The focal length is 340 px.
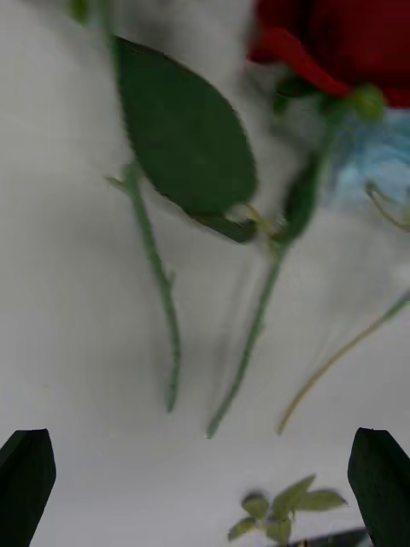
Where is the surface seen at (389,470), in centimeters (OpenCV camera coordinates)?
(4.8, 5.0, 8.5)

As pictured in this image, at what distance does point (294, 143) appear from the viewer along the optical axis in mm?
172

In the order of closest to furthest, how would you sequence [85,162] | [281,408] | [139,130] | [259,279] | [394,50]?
[394,50], [139,130], [85,162], [259,279], [281,408]

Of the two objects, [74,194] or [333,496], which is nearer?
[74,194]

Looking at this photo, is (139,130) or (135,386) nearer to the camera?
(139,130)

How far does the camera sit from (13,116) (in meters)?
0.132

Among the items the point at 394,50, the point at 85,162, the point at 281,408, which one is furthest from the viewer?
the point at 281,408

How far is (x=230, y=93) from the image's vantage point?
15.2 centimetres

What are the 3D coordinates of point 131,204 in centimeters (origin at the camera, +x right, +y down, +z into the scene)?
(-3.5, -3.4, 16.4)

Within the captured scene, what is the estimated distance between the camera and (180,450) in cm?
26.9

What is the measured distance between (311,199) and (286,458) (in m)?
0.273

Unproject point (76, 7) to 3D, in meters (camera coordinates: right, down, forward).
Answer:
(-0.043, -0.090, 0.111)

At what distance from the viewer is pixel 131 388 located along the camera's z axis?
221 millimetres

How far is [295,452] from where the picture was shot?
325 millimetres

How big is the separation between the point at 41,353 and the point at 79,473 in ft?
0.390

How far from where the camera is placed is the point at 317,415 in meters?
0.304

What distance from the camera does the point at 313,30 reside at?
115 mm

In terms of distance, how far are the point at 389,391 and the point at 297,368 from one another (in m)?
0.128

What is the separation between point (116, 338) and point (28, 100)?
0.417 feet

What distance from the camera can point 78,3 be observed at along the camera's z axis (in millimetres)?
111

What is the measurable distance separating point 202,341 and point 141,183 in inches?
4.29

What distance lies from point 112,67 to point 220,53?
0.047 meters
